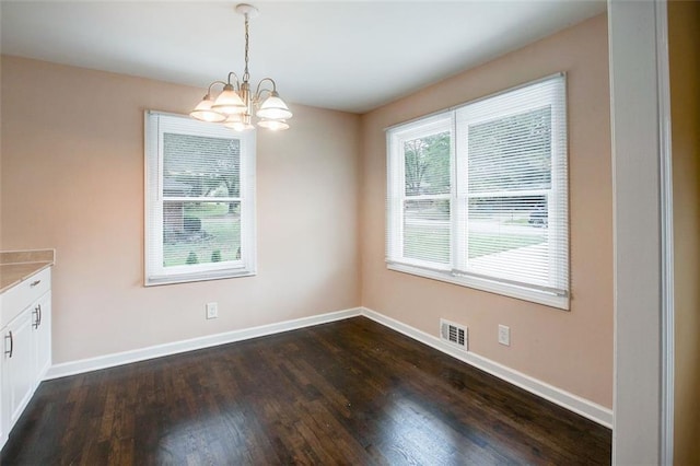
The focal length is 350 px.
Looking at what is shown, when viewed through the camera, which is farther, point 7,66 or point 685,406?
point 7,66

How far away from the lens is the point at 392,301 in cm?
404

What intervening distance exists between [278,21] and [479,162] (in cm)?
185

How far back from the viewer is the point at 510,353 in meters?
2.78

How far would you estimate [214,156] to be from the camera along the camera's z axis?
3529 mm

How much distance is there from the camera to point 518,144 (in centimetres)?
265

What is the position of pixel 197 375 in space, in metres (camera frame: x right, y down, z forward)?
(-1.25, 1.17, 2.91)

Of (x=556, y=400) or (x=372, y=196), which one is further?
(x=372, y=196)

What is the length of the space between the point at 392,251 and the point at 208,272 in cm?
196

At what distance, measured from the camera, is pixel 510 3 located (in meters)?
2.08

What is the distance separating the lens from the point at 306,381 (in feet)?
9.20

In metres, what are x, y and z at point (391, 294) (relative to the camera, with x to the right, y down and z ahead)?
(0.47, 0.71, 4.06)

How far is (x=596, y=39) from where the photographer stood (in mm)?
2203

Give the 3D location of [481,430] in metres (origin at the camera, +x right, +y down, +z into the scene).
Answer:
(0.81, 1.21, 2.16)

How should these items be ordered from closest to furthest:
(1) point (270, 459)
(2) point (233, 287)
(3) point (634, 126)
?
(3) point (634, 126)
(1) point (270, 459)
(2) point (233, 287)

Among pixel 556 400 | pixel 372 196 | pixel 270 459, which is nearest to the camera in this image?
pixel 270 459

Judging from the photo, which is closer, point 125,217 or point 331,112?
point 125,217

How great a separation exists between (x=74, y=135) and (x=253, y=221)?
1.64 metres

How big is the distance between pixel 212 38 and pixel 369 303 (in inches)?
126

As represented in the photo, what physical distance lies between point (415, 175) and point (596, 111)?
1.74 meters

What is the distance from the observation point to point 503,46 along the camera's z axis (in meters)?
2.61

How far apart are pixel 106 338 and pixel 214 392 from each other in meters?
1.21

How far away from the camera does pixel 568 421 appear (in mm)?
2238
